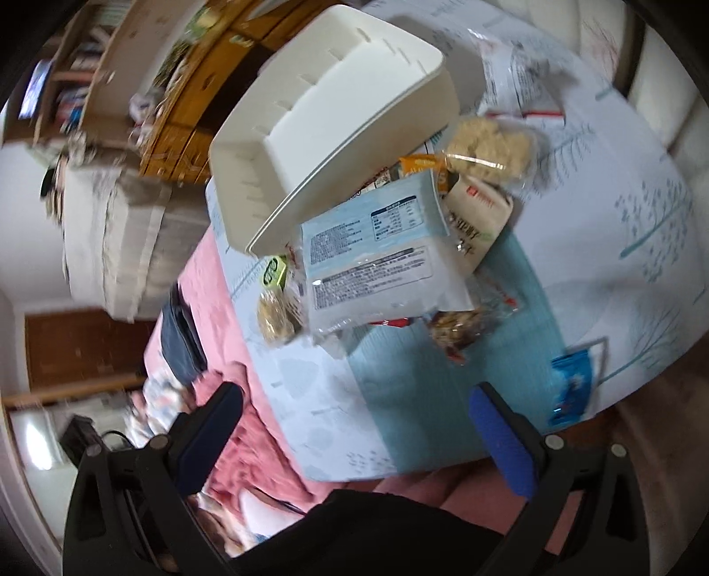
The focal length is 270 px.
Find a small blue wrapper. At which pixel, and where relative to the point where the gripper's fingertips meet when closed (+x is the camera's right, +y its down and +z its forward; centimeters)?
(572,386), offset (18.1, 3.2, 3.9)

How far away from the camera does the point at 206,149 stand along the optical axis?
3.343 ft

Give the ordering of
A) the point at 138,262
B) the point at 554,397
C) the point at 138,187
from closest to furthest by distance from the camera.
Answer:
the point at 554,397, the point at 138,187, the point at 138,262

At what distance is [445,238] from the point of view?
7.63 inches

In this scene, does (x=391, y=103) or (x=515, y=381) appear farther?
(x=515, y=381)

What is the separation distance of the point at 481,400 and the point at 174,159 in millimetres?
1477

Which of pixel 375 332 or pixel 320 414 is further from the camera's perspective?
pixel 320 414

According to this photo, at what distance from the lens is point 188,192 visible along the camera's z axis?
1.225 m

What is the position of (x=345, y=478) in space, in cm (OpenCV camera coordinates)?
(-1.6, 25.8, 34.6)

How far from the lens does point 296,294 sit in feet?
0.993

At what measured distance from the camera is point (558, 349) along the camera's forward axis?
194 mm

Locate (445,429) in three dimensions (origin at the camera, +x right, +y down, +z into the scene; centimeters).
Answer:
(9.6, 13.4, 26.1)

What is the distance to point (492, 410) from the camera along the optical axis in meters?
0.089

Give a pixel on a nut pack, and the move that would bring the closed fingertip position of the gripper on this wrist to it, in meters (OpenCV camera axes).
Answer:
(457,328), offset (0.084, -0.017, 0.090)

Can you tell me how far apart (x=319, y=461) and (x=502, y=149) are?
463mm

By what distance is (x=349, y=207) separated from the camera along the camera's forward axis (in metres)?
0.240

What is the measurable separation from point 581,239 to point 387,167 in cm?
21.0

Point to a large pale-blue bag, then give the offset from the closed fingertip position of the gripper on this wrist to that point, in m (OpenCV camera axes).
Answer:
(377,262), offset (0.015, -0.071, 0.085)

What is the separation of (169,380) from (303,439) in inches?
39.60

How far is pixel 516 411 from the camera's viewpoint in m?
0.217

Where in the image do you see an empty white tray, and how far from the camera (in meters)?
(381, 129), 0.201 meters
